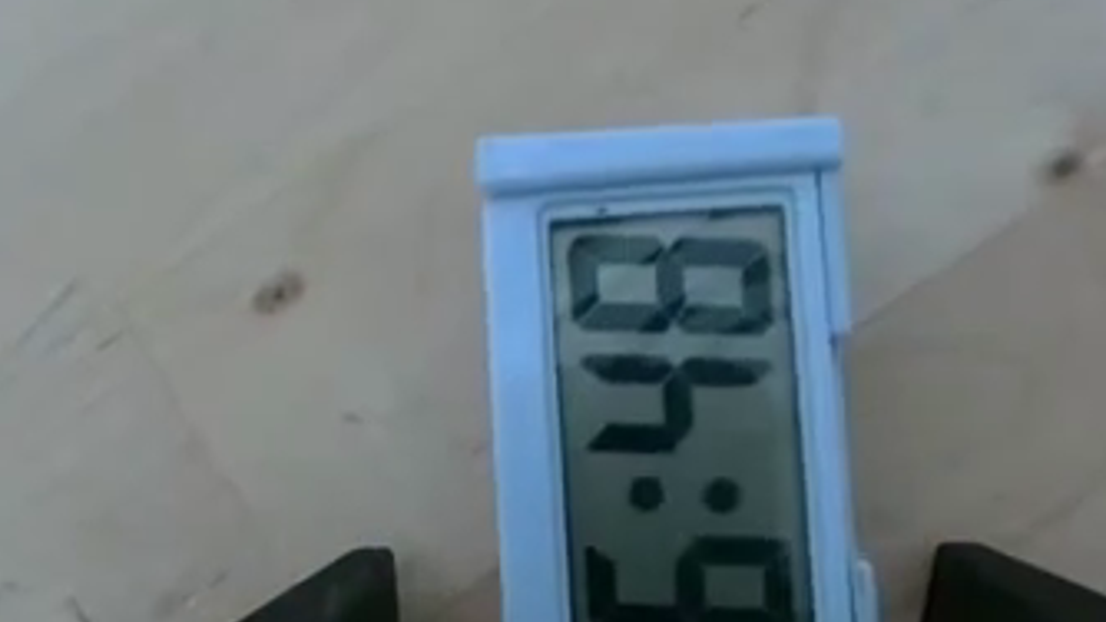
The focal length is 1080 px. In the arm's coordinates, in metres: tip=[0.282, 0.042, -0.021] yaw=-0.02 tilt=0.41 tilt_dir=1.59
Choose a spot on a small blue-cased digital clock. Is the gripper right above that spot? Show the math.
Small blue-cased digital clock: at (677, 471)
Spot straight below the gripper: (661, 581)
Offset right in the image: about 0.001 m
Offset up in the image: about 0.012 m
Image right, in the arm's axes = (cos(yaw), sin(yaw)) = (cos(-0.02), sin(-0.02)) = (1.000, -0.020)
Image up, in the arm's axes = (-sin(yaw), cos(yaw)) = (0.020, 1.000)
Move = offset right * image right + offset up * image up = 0.001 * (1.000, -0.020) + 0.012 * (0.020, 1.000) = (0.001, 0.012) m
Target = tip + move = (0.282, 0.042) + (0.001, 0.012) = (0.283, 0.054) m
Length of the move = sqrt(0.001^2 + 0.012^2) = 0.012 m
Lined up (within 0.02 m)? 0.012 < 0.02, so yes
